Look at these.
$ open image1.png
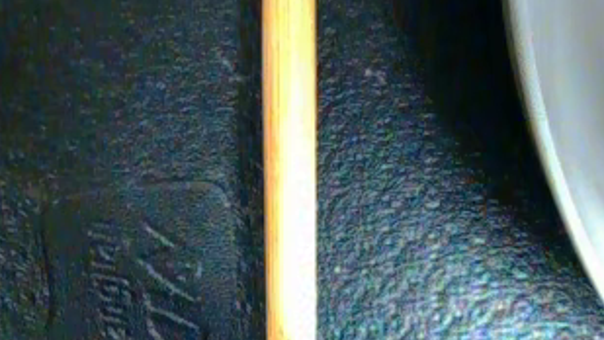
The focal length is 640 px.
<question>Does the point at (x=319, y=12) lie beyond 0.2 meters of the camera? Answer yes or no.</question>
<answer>No.</answer>
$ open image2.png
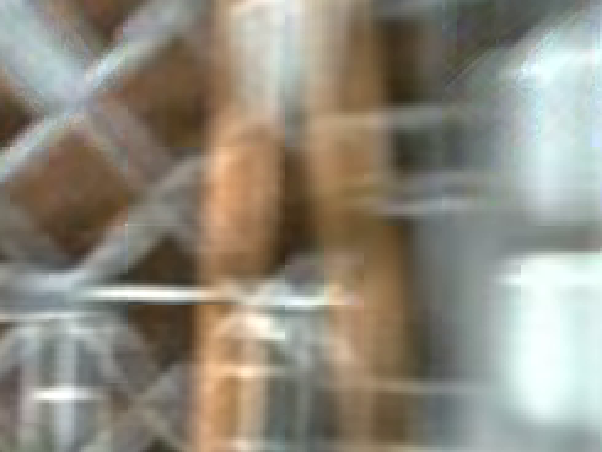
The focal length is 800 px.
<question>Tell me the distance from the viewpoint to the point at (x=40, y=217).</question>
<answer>0.222 meters.</answer>
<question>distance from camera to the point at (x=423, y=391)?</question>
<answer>0.215 meters.</answer>
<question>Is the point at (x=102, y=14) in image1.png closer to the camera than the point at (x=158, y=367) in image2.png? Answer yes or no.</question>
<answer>Yes.</answer>
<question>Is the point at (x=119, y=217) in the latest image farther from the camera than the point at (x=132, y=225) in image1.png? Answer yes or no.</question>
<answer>Yes.</answer>
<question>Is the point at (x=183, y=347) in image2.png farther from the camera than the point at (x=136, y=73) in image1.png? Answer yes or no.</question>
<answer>Yes.</answer>
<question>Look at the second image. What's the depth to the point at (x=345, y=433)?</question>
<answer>0.206 meters.</answer>
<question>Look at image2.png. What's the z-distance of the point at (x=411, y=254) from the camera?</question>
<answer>0.224 meters.</answer>
